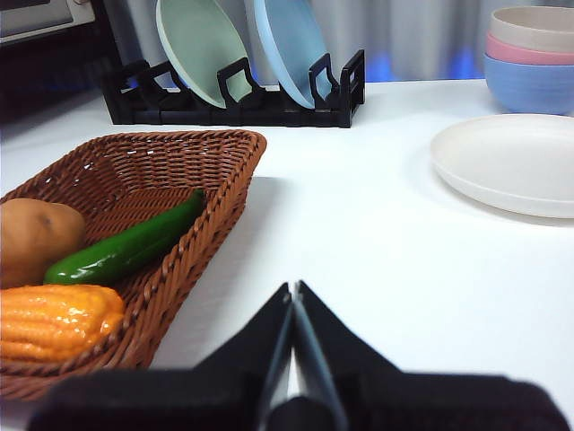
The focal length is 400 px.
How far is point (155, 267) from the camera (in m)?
0.311
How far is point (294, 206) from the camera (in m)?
0.400
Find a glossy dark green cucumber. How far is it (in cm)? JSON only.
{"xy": [126, 247], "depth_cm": 29.1}
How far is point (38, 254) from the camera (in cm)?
26.9
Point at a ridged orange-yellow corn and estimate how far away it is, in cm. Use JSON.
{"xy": [54, 321], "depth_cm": 21.9}
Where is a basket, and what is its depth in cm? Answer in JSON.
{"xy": [225, 192], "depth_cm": 29.9}
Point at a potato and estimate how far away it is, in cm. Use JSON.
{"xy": [36, 235], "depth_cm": 26.8}
